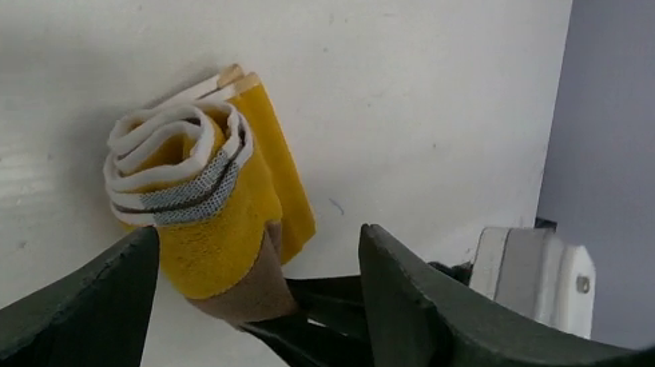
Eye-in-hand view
If the end effector travels 9.7 centimetres straight along where it's pointed, does it stop short of the towel at pixel column 198, row 168? Format: JSON
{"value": false}
How far to the side of the end effector does the towel at pixel column 198, row 168 lie in cm? Format: JSON Positive means right.
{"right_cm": -2.6}
